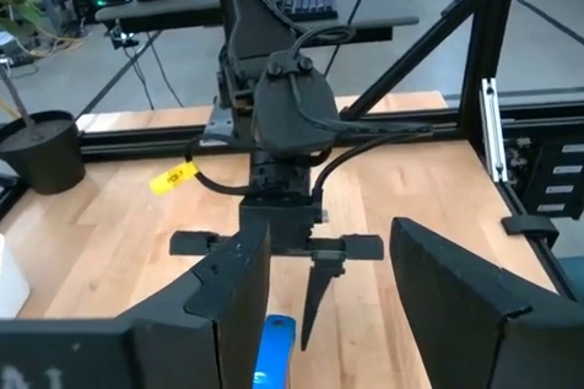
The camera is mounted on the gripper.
Question: how far in front of the tool tip is the light blue handle, along the approach
Answer: roughly 7.0 inches

Question: What's the sideways correction so the jaws line up with the light blue handle?
Answer: 1.1 inches left

